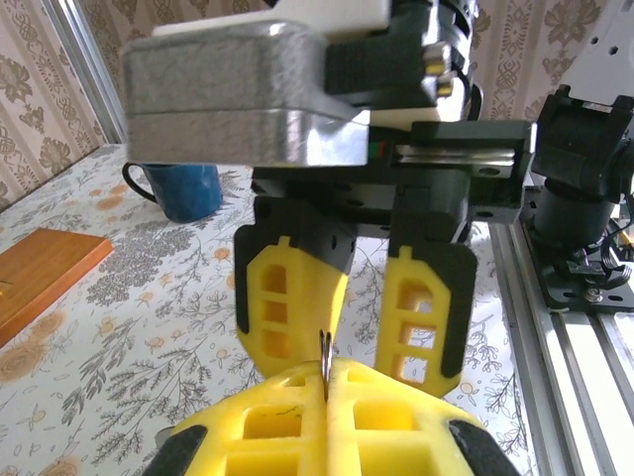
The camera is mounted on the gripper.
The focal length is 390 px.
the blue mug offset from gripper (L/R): Left by 17 cm.
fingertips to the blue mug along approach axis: 39 cm.
